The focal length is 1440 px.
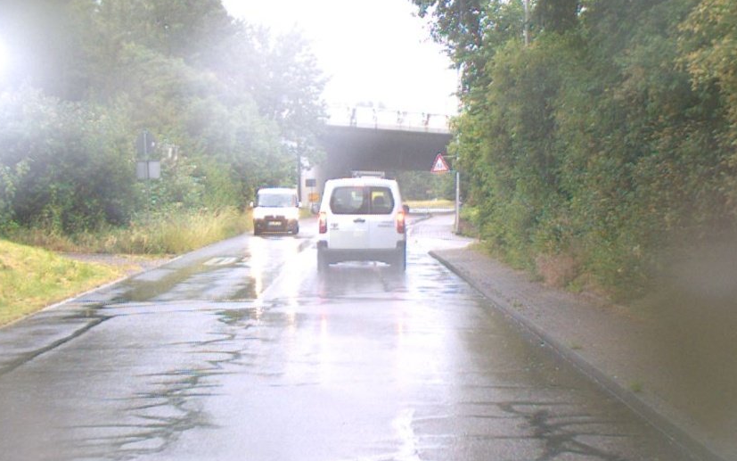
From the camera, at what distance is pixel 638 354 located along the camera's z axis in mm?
12723

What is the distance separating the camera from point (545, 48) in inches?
1008

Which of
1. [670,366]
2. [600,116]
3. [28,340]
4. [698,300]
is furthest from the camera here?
[600,116]

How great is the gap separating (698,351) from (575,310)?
4.67 m

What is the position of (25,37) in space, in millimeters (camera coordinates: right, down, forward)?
(-10239, -5515, 43108)

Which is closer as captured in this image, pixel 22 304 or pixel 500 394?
pixel 500 394

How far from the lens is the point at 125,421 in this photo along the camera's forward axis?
33.4ft

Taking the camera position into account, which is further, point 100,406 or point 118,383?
point 118,383

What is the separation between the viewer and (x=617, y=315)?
1660cm

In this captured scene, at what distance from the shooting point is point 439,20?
72.5 ft

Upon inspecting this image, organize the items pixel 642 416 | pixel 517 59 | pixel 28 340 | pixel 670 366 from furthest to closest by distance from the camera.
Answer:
pixel 517 59, pixel 28 340, pixel 670 366, pixel 642 416

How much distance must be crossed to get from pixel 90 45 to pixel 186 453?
41458 mm

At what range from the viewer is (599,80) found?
1858cm

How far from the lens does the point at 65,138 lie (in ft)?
122

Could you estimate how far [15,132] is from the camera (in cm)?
3605

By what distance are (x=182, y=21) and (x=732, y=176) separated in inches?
2628

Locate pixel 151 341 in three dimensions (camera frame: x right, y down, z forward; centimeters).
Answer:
(-232, 114, 1548)

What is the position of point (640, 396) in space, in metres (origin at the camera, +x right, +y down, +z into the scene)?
(1.98, 1.15, 10.50)

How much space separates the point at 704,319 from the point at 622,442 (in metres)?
4.41

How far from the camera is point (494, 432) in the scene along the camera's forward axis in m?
9.45

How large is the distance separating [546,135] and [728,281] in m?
10.5

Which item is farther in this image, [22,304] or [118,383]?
[22,304]

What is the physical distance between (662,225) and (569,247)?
13.0ft
